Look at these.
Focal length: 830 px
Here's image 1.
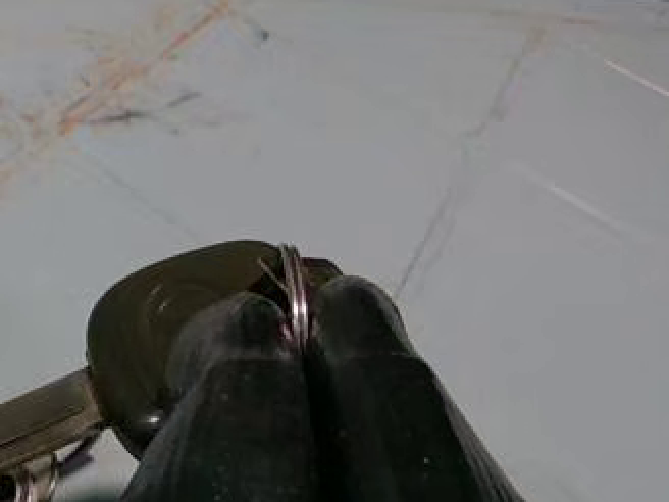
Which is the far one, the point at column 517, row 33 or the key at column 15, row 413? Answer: point at column 517, row 33
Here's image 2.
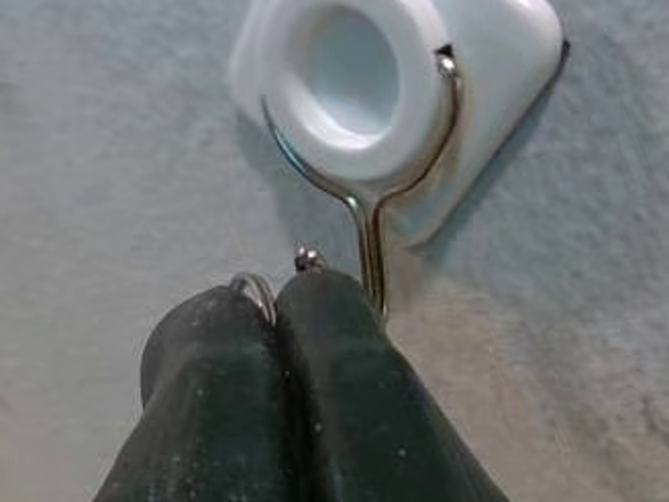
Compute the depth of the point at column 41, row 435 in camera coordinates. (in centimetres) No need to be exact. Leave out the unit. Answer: 25
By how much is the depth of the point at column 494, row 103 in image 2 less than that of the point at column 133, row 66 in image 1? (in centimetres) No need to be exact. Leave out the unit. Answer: 16
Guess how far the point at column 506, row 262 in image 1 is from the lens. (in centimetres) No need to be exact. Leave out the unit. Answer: 25
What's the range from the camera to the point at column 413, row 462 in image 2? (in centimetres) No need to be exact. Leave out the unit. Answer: 6
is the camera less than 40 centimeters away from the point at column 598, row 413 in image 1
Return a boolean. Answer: true
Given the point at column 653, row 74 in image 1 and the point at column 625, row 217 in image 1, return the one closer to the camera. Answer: point at column 625, row 217 in image 1
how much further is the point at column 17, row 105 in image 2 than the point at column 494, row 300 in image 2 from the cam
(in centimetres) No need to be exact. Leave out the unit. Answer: 6
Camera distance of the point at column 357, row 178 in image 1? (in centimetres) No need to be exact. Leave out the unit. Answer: 26
